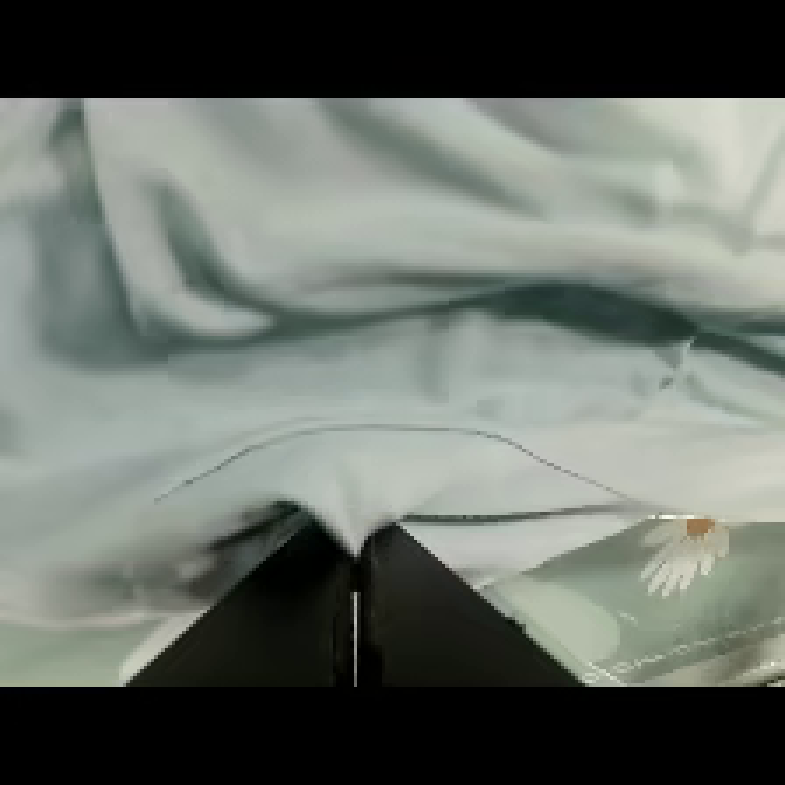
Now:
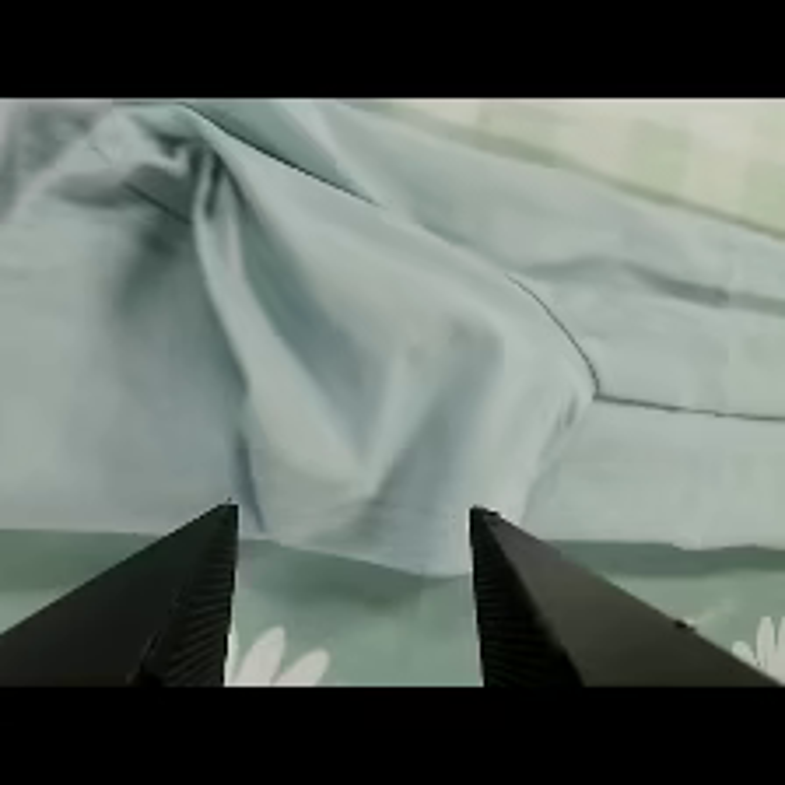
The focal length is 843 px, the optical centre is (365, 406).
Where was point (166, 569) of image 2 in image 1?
on the gripper
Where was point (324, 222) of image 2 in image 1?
out of view
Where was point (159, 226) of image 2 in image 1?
out of view
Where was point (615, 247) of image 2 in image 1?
out of view
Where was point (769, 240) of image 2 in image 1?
out of view
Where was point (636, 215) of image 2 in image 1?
out of view
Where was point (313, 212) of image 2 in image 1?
out of view
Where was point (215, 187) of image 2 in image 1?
out of view
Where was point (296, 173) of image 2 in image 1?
out of view
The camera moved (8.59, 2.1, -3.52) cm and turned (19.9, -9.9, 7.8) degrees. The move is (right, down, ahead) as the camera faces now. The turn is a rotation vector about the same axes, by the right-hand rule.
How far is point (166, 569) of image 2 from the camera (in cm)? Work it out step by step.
Match in image 1: it moves with the camera, so can't triangulate
Estimated depth ≈ 9.1 cm
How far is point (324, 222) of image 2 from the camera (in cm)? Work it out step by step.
Match in image 1: out of view, so can't triangulate
Estimated depth ≈ 31.9 cm
